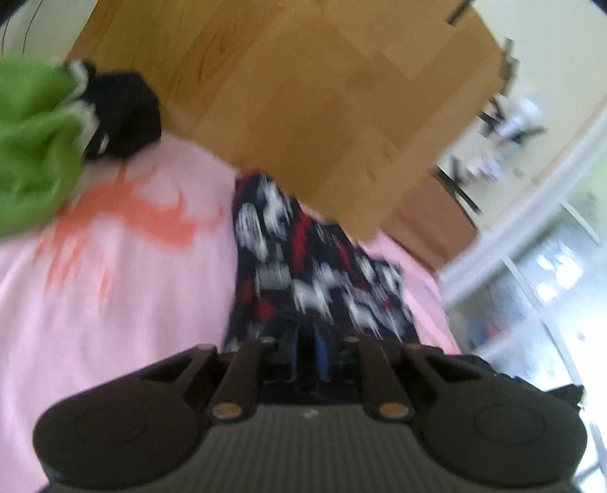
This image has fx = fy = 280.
[INFO] the surface at 266,269 camera depth: 13 inches.
[INFO] range delta the surface at 290,70 minus the surface at 224,32: 3 inches.
[INFO] the surface at 491,451-the surface at 251,221 closer to camera: The surface at 491,451.
[INFO] the surface at 186,346 observed depth: 8 inches.
